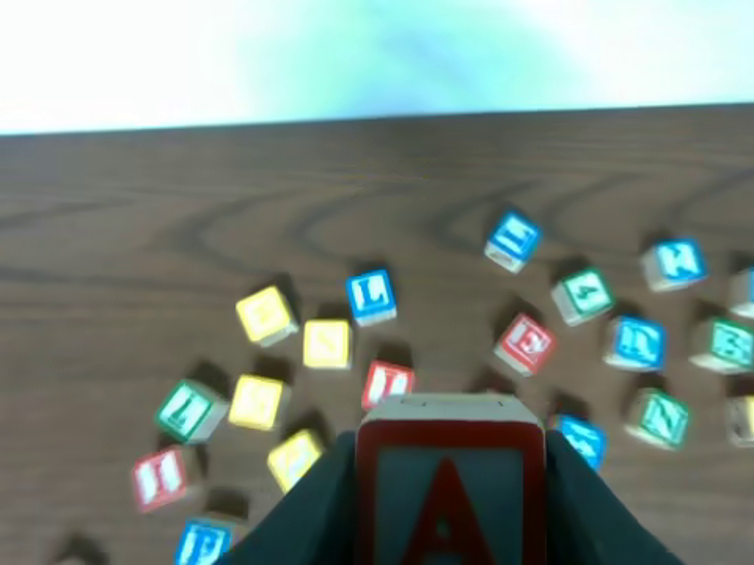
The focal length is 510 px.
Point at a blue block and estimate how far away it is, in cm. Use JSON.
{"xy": [588, 437], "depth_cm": 34.4}
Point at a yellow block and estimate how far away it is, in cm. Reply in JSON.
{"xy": [256, 391], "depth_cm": 34.4}
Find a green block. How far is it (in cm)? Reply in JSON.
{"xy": [665, 418], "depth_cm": 35.0}
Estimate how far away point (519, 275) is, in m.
0.406
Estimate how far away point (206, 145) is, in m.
0.427
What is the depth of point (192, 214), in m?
0.409
